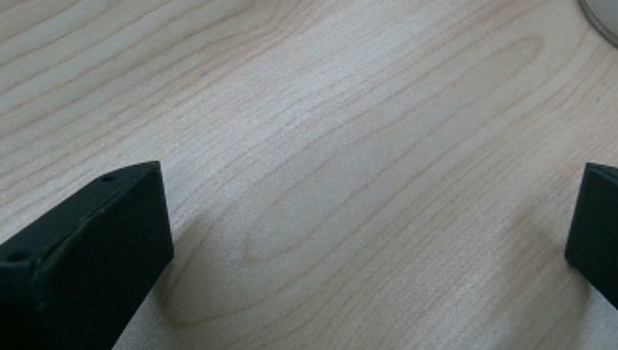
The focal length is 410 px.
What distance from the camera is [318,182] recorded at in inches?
2.68

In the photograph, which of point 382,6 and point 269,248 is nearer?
point 269,248

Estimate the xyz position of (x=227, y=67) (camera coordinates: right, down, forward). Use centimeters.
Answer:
(-1.5, -2.0, 7.9)

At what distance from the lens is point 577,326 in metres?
0.057

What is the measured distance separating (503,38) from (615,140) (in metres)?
0.028

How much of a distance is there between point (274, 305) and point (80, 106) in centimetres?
5.1

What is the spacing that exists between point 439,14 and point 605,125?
3.8 cm

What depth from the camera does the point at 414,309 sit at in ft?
0.194

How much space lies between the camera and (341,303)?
0.060 m

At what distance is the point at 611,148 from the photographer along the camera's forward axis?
0.069m

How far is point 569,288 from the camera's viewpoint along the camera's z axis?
0.059 metres

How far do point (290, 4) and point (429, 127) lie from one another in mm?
39

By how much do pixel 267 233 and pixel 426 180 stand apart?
0.027 meters

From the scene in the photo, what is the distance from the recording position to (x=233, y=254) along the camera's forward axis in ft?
0.209

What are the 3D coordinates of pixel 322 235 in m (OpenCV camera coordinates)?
(0.002, 0.010, 0.065)

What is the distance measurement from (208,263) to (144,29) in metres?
0.050

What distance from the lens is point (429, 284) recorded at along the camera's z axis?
6.1 cm

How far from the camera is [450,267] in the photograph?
61mm

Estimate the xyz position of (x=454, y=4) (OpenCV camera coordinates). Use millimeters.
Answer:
(30, -35, 84)

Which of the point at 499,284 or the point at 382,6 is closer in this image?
the point at 499,284

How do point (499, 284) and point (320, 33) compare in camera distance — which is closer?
point (499, 284)
